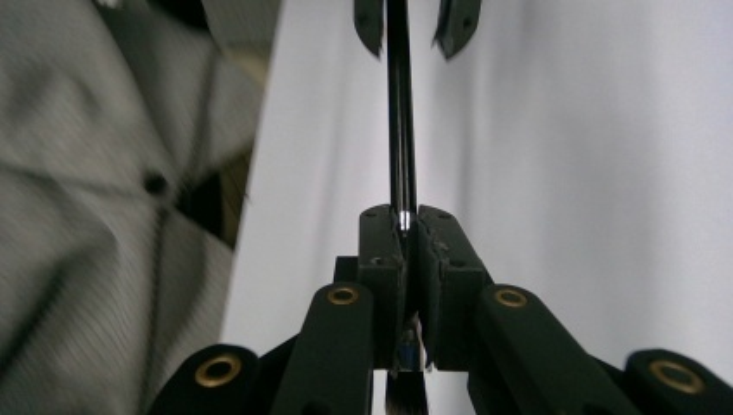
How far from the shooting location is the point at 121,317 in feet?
0.774

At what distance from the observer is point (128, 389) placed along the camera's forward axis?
24.9 cm

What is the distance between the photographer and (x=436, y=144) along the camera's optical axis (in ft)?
0.655

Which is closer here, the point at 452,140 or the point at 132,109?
the point at 452,140

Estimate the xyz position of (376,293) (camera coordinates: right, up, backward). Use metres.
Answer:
(0.002, -0.018, -0.078)

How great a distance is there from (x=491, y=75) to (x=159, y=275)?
0.243 m

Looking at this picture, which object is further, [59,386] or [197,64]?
[197,64]

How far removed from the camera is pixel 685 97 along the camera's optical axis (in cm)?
19.5

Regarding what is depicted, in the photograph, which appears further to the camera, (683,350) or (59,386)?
(59,386)

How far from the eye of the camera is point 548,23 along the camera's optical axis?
0.212 m

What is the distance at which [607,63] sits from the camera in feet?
0.666

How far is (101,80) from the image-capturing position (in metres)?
0.229

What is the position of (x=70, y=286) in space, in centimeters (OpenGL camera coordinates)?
(-18.5, -4.9, -23.3)

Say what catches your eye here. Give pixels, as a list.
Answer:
- thin black rod (400, 121)

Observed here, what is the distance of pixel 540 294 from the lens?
177 mm

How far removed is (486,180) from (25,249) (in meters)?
0.255

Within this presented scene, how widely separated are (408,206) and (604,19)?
19.2cm

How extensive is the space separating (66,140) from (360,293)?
0.219 meters
